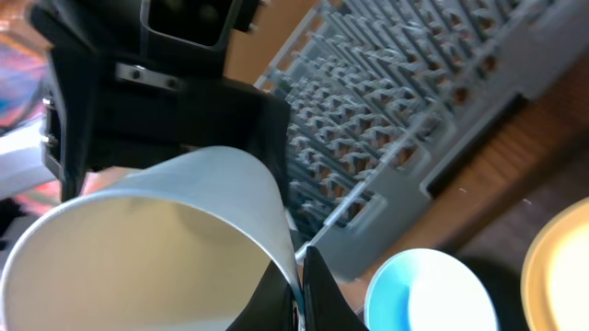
The distance between the lens and the spot at pixel (490, 290) is 281 mm.
From the lens, the spot at pixel (513, 215) is about 294 mm away.
Relative to the camera, the spot at pixel (469, 208) sits at a depth of 330 mm.
Along the optical axis, the spot at pixel (479, 92) lies beyond the spot at pixel (169, 231) by 178 mm.
The distance between the lens and the spot at pixel (316, 75) is 682 mm.
In camera coordinates, the spot at pixel (343, 260) has a depth of 373 mm.
The actual distance between the spot at pixel (343, 260) and the spot at pixel (169, 231) is close to 283 mm.
